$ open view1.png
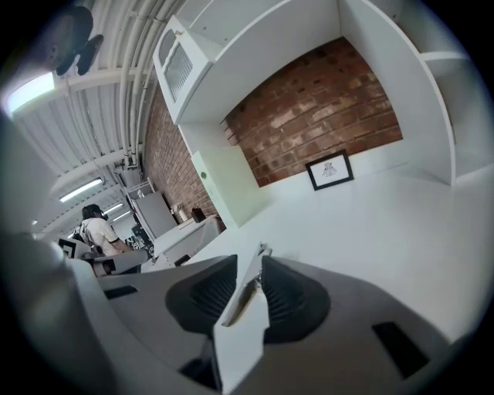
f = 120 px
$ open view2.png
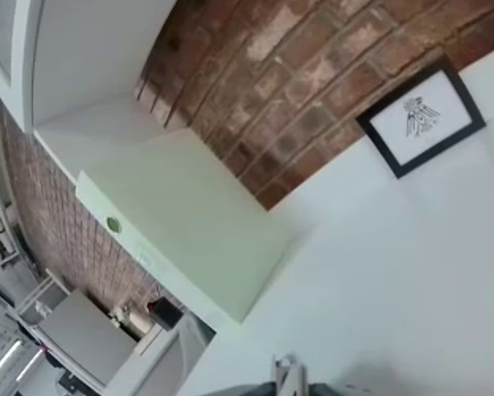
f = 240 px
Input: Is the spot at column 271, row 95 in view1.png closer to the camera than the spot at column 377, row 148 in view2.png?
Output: No.
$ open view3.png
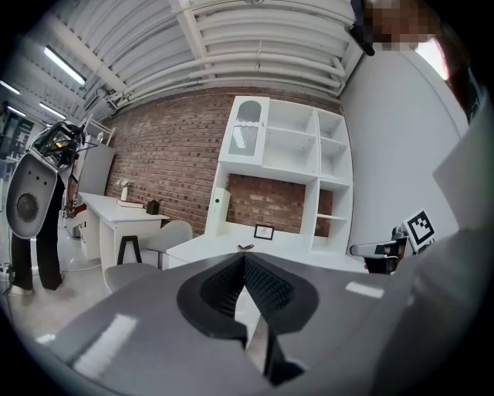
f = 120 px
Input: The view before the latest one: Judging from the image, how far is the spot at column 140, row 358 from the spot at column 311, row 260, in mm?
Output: 1124 mm.
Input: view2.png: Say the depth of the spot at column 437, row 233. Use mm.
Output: 163 mm.
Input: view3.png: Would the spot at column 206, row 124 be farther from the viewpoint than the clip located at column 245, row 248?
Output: Yes.
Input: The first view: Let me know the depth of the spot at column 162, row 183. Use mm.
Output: 1799 mm.
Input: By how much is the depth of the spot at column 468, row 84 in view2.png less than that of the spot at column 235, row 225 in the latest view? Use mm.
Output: 706 mm.
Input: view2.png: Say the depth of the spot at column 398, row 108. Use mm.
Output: 294 mm.
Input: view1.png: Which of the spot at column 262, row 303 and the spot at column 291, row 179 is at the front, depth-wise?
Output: The spot at column 262, row 303.
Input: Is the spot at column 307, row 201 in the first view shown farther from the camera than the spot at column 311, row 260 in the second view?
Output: Yes.
